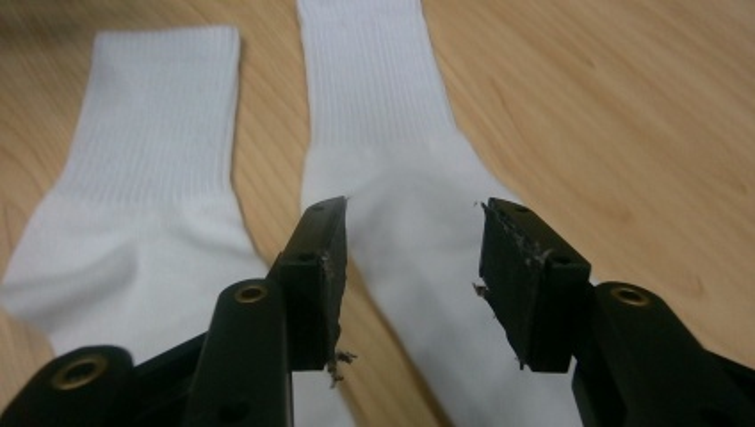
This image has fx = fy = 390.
**Question:** With the white sock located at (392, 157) as reference, answer right or left: where is the ribbed cuff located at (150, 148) in the image?
**Answer:** left

**Question:** Hey, quick question: would the ribbed cuff be too wide for the gripper if the fingers open to 5 cm? True or false?
**Answer:** true

